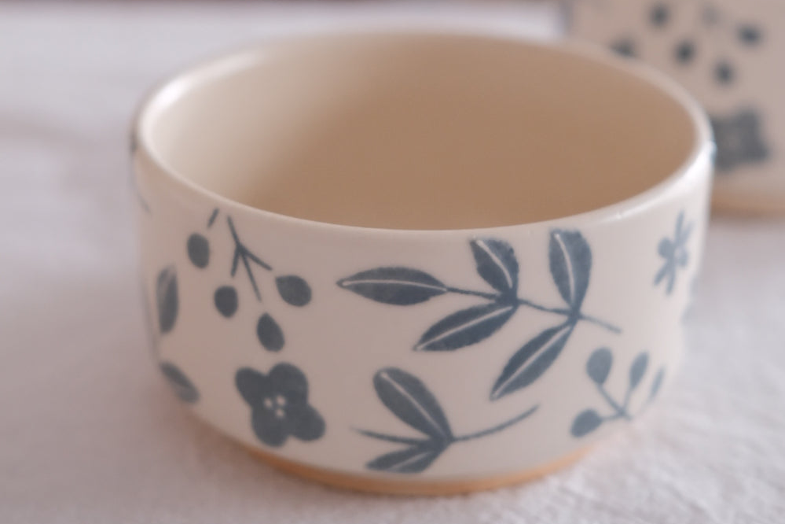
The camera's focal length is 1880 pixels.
Input: Please, the length of the bowl base at <411, 485>? Give it in cm. Just the number.
Output: 7.2
Input: To pick up the blue floral bowl at <420, 250>, how wide is it across? Give it in cm. Just the number.
Output: 11.5
Input: Distance from the bowl base at <411, 485> to the blue floral bowl at <420, 250>? Give it in cm. Just the number.
Output: 6.2
Input: What's the range from the camera to the blue floral bowl at <420, 250>? Give it in cm. Just the number.
Output: 36.5
Input: the depth at the bowl base at <411, 485>? Give it in cm. Just the number.
Output: 39.6
